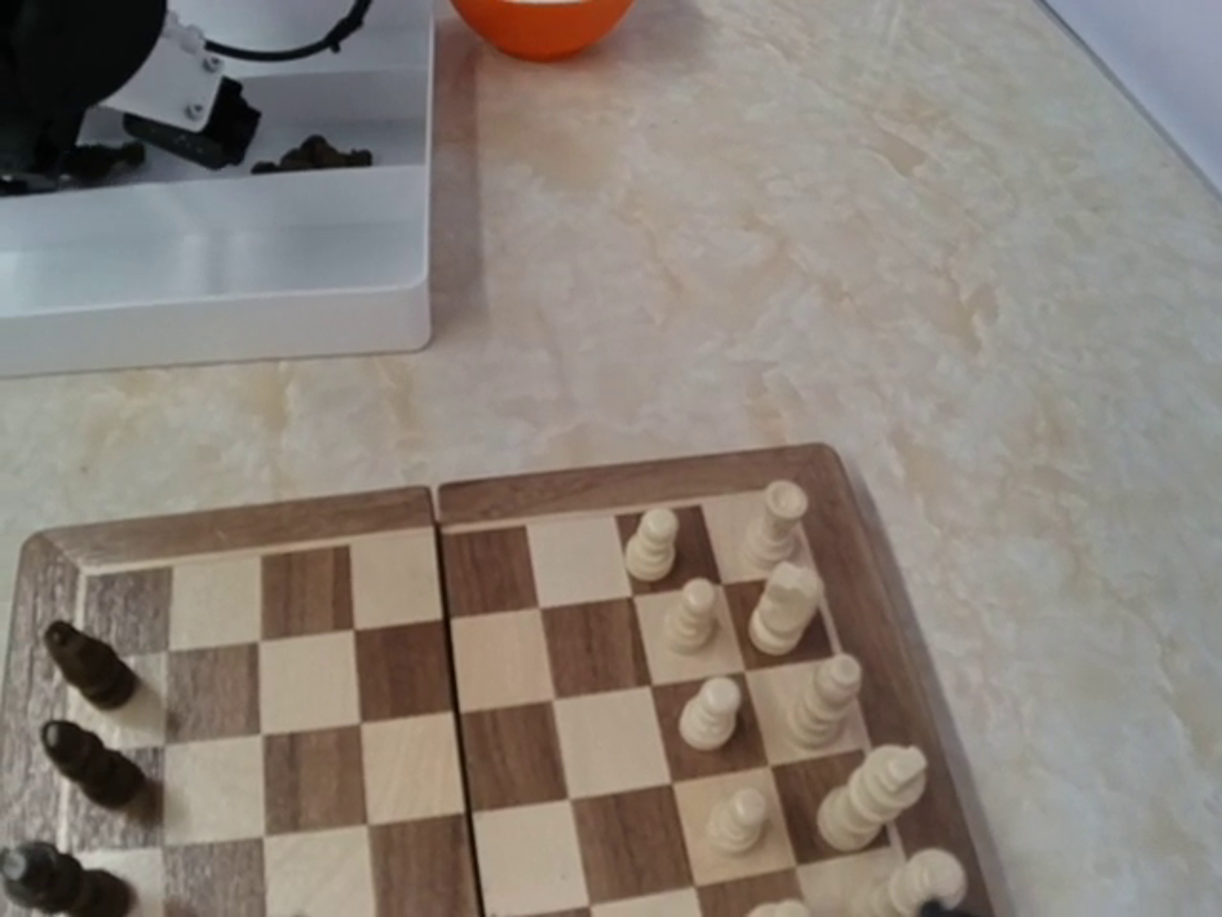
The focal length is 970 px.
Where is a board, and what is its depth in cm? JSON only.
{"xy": [592, 797], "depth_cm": 26.9}
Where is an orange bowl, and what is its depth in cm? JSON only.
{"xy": [531, 29], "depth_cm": 47.9}
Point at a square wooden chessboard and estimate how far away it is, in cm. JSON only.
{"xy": [384, 725], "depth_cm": 27.7}
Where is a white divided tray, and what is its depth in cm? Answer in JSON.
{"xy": [184, 262], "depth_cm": 41.3}
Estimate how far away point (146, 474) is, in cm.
35.1
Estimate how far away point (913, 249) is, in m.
0.451
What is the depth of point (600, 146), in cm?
48.0
